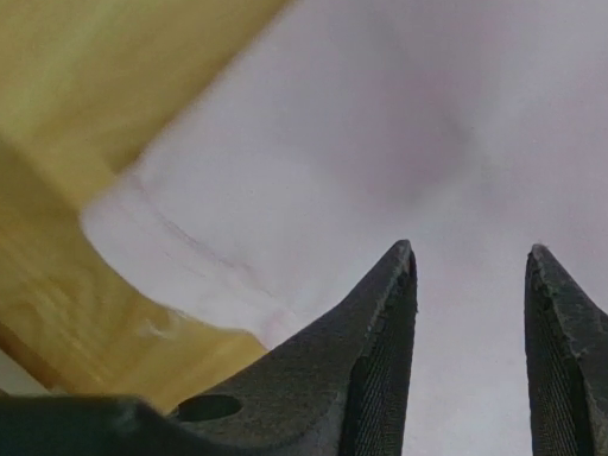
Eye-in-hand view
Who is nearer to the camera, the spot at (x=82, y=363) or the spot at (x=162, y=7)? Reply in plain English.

The spot at (x=162, y=7) is closer.

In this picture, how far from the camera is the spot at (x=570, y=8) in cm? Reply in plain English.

The spot at (x=570, y=8) sits about 14.2 cm away.

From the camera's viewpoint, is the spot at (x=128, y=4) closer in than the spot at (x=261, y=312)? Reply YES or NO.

YES

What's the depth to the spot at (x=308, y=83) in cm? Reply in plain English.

The depth is 17.2 cm.

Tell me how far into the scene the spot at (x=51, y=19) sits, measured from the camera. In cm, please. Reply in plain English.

Maybe 18.5 cm.

